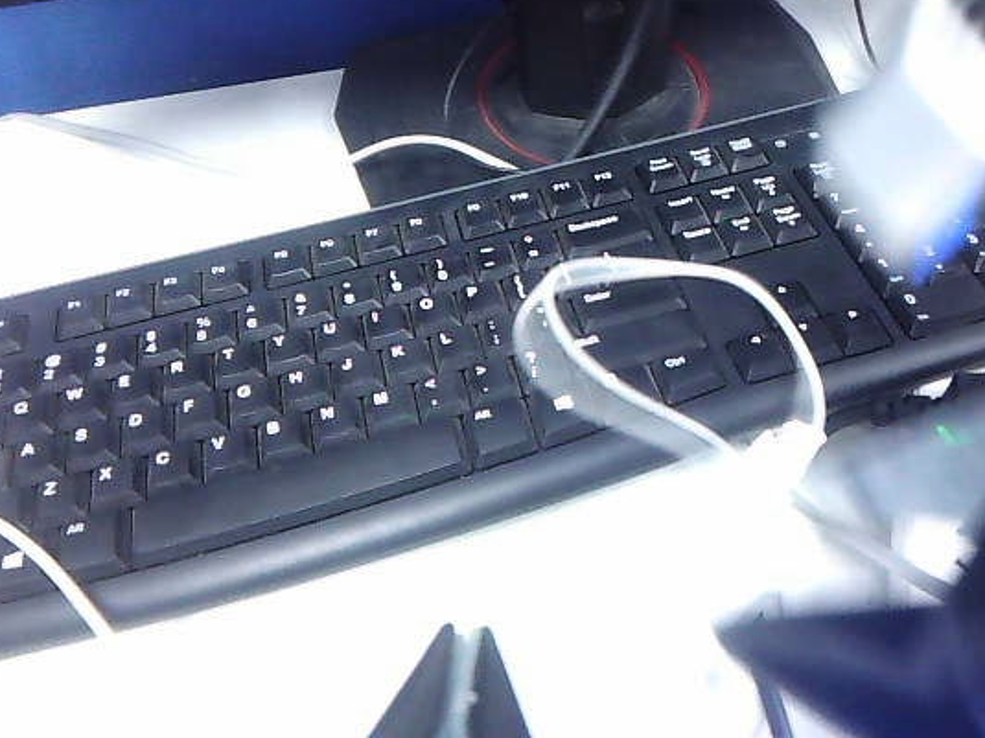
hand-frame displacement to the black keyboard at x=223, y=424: left 10.8 cm, down 10.4 cm and forward 17.4 cm
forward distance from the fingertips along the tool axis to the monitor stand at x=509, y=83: 38.3 cm
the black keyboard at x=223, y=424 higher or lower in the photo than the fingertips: higher
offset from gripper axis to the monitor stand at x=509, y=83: left 1.5 cm and down 3.7 cm
